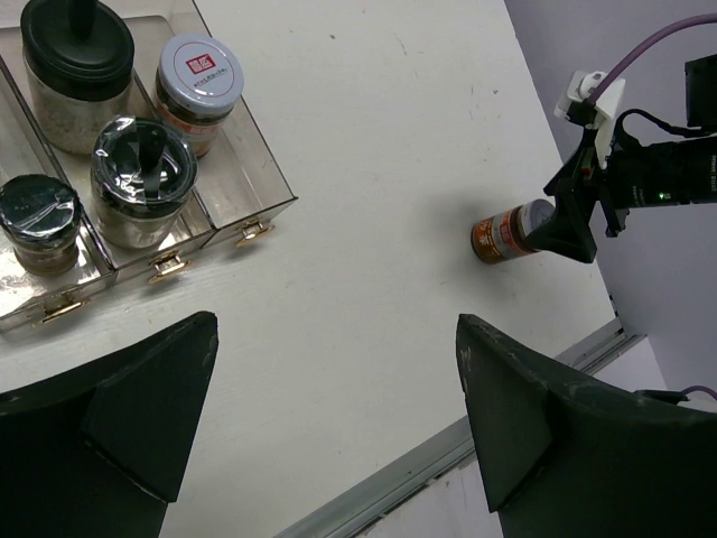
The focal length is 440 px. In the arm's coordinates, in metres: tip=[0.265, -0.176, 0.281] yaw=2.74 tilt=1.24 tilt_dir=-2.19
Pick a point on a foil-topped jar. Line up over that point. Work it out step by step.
Foil-topped jar: at (142, 159)
Spot straight below the gripper: (175, 370)
Error right in the picture ~ -0.056 m
Error up in the picture ~ 0.120 m
Picture right, in the arm's axes = (cos(yaw), sin(yaw)) = (cos(2.74), sin(2.74)) = (-0.920, 0.391)
Picture up, in the arm's axes = (-sin(yaw), cos(yaw)) = (-0.391, -0.920)
Move = error right * picture right + error up * picture up = -0.056 * (-0.920, 0.391) + 0.120 * (-0.391, -0.920) = (0.005, -0.132) m
Goal = tip + move = (0.265, -0.176) + (0.005, -0.132) = (0.270, -0.308) m
Length of the move = sqrt(0.005**2 + (-0.132)**2) = 0.132 m
Lined up before moving (within 0.02 m)? 0.132 >= 0.02, so no
